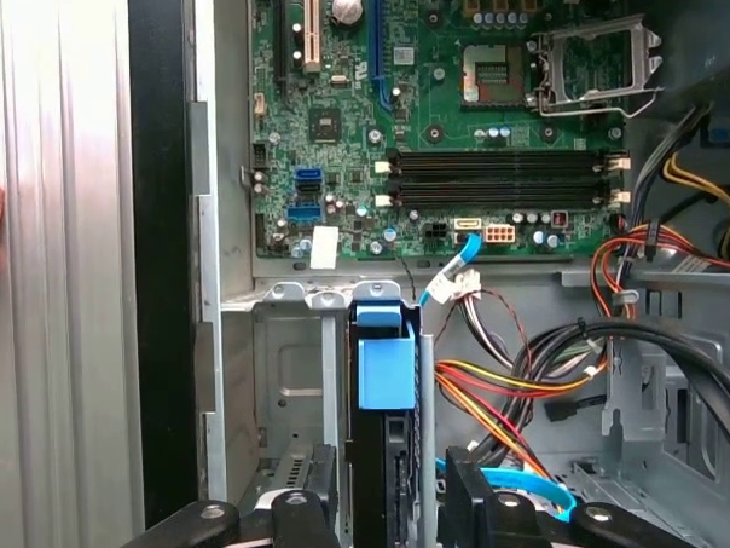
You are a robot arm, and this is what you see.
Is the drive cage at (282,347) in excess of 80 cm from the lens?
no

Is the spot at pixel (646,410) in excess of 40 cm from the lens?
no

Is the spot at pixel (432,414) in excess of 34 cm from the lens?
no

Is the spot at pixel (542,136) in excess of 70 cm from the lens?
no

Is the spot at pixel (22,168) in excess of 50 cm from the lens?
no

